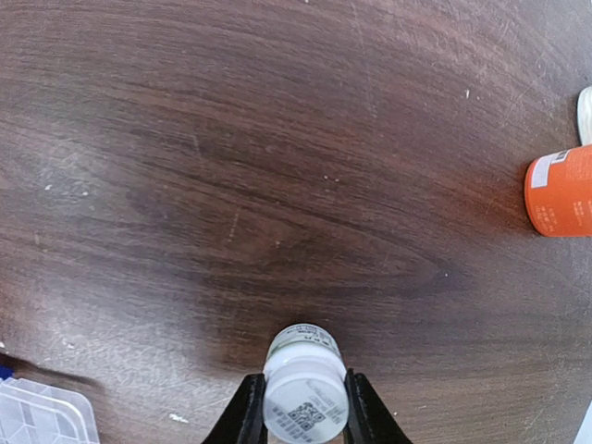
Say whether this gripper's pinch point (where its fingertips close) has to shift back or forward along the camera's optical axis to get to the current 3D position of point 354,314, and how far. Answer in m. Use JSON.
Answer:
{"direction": "forward", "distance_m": 0.047}

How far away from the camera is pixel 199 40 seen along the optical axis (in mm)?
131

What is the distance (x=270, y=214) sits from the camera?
5.27 inches

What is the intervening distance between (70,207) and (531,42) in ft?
1.086

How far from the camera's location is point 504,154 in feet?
0.531

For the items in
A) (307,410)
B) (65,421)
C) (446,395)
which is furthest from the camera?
(446,395)

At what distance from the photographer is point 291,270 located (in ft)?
0.441

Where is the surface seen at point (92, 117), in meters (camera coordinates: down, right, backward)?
(-0.048, -0.098, -0.120)

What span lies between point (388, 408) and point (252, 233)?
0.115 metres

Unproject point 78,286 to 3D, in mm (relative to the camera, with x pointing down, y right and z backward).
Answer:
(30, -101, -115)

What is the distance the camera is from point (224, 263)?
129 mm

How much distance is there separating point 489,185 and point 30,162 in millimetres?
246

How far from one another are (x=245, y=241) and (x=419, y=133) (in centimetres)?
10.2

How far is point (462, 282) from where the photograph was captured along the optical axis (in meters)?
0.151

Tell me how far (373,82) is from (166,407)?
189 millimetres

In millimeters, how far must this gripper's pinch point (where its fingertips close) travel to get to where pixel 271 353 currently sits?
18

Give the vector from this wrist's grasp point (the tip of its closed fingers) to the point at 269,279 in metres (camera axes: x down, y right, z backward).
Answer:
(-0.029, -0.015, -0.040)

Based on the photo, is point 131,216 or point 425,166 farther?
point 425,166

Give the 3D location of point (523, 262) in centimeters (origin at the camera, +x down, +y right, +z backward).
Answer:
(2.7, 13.9, -16.1)

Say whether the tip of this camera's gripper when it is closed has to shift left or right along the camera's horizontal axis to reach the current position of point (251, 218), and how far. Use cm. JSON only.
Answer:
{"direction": "left", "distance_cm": 2.3}

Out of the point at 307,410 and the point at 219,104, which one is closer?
the point at 307,410

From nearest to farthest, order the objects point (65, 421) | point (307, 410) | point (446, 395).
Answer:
point (307, 410) < point (65, 421) < point (446, 395)

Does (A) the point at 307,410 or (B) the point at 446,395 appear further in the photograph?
(B) the point at 446,395

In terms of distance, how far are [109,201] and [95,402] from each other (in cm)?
10.0

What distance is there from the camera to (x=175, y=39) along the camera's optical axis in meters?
0.129

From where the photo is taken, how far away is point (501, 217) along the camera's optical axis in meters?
0.159

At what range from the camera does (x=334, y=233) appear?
13.9cm
